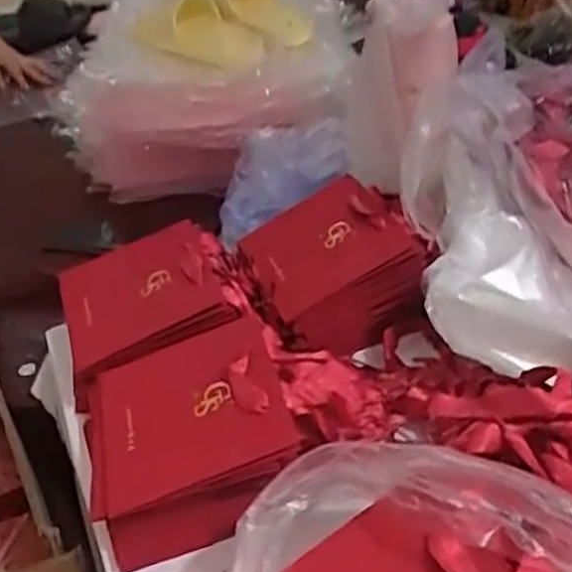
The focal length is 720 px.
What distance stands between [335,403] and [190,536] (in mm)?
148

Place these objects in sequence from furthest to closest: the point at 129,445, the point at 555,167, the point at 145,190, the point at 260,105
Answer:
the point at 145,190 > the point at 260,105 > the point at 555,167 > the point at 129,445

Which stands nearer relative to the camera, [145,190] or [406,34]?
[406,34]

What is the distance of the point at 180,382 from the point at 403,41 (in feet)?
1.20

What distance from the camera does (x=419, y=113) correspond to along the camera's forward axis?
2.311 ft

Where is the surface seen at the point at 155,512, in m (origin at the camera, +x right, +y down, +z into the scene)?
(-0.092, 0.159, 0.506)

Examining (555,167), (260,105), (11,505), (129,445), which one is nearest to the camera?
(129,445)

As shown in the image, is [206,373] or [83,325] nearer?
[206,373]

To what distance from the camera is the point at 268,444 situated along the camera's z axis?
19.55 inches

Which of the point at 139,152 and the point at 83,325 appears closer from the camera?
the point at 83,325

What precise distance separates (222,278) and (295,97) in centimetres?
43.9

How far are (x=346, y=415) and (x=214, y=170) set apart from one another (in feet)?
1.88

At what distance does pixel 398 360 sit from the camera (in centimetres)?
66.0

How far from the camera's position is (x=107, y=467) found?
53.4 cm

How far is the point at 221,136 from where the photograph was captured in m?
0.99

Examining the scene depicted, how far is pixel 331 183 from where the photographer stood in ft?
2.44

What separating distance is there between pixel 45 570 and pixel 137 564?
0.335 feet

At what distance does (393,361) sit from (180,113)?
0.57 m

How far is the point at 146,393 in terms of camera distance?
22.50 inches

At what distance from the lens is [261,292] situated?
0.67 m

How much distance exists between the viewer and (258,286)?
671 millimetres

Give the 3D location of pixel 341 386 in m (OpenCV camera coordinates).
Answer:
(0.044, 0.080, 0.575)

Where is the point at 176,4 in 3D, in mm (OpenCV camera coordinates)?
(-164, -420, 1078)
